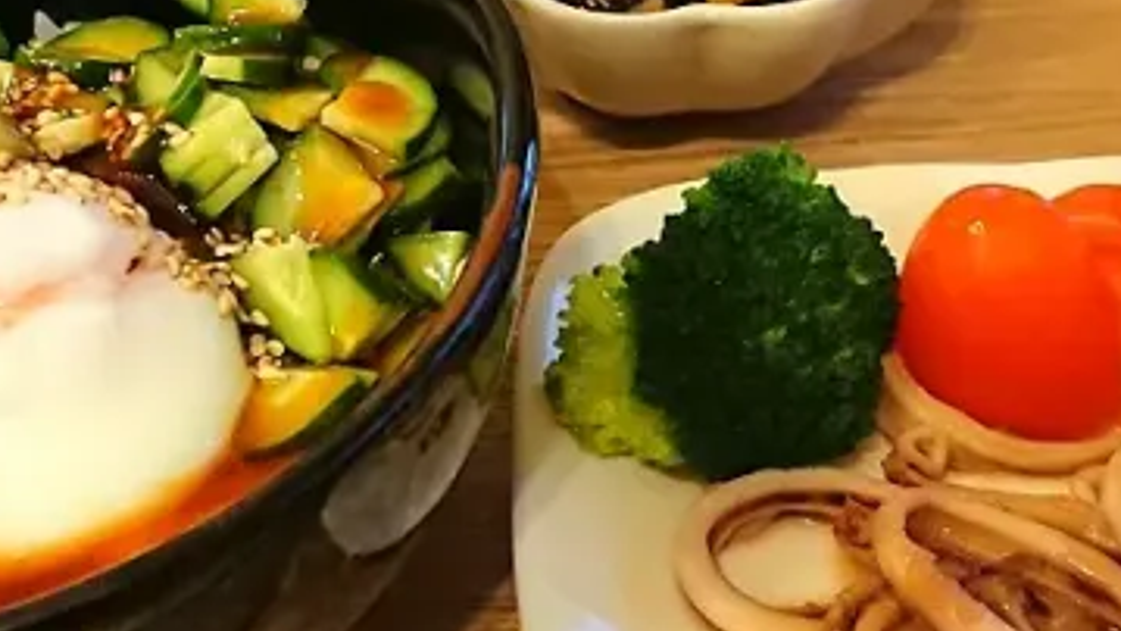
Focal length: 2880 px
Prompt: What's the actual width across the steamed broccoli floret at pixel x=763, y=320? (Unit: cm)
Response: 5

